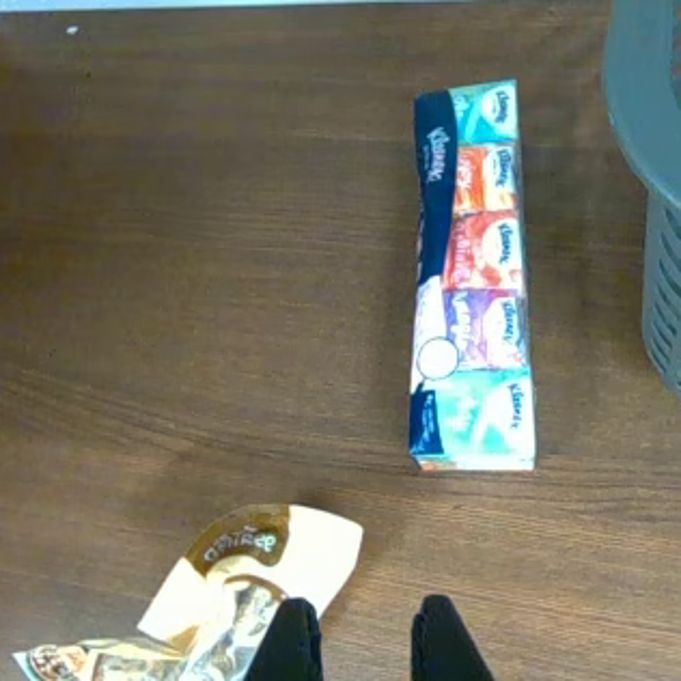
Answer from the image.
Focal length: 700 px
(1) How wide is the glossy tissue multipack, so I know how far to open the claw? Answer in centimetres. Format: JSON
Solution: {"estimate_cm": 6.8}
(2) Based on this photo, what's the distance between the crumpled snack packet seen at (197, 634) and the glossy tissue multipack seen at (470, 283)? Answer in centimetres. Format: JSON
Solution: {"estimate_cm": 27.0}
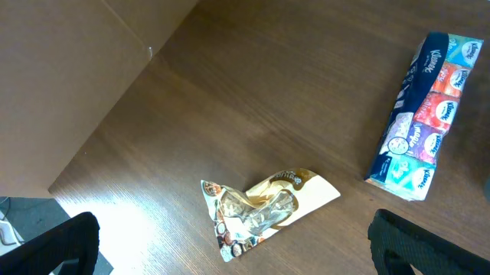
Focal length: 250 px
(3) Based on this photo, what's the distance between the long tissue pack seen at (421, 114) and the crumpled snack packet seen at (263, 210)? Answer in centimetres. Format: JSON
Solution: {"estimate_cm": 27.7}
